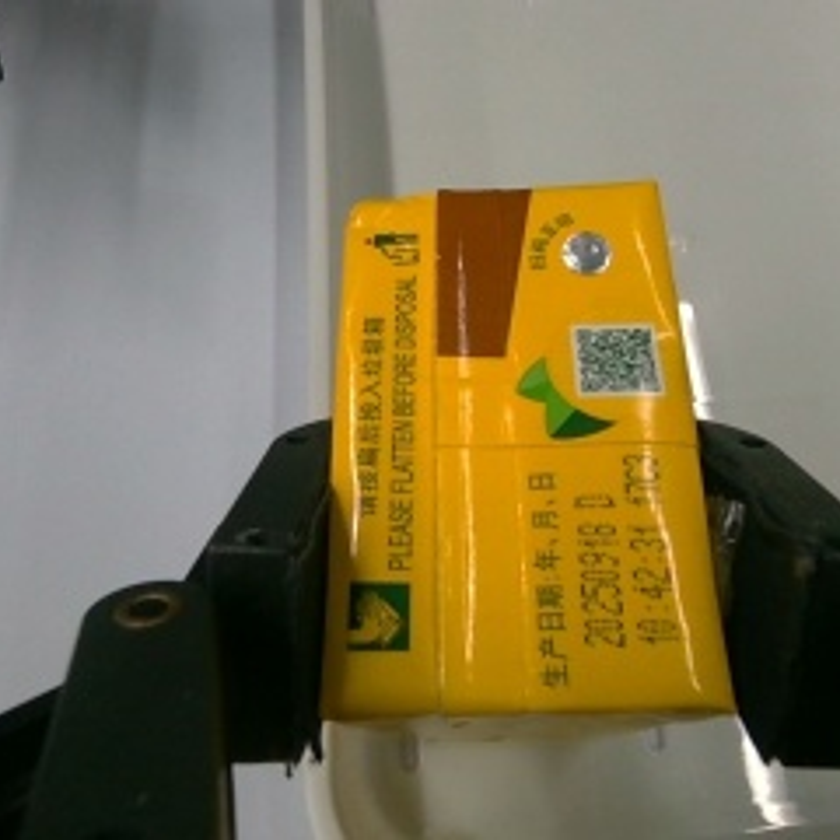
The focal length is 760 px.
### Measure longest side of the yellow juice carton @ (519, 596). Round it.
I'd put the yellow juice carton @ (519, 596) at 2 in.

### width check, the yellow juice carton @ (519, 596) vs 0.76 in: is it wider
(yes/no)
yes

### Tell me how far into the scene the yellow juice carton @ (519, 596) sits, measured from the camera. Round it.
About 3 in from the camera.

